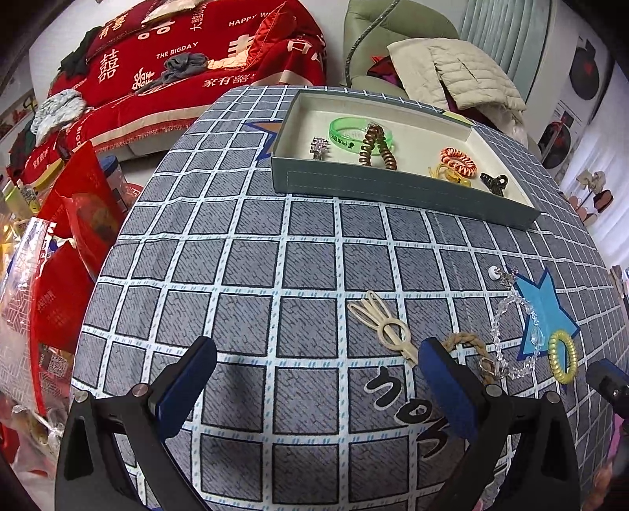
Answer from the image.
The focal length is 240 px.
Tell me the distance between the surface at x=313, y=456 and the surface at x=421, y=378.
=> 0.075 meters
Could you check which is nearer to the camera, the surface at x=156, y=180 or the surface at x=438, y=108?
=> the surface at x=156, y=180
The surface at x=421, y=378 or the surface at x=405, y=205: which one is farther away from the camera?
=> the surface at x=405, y=205
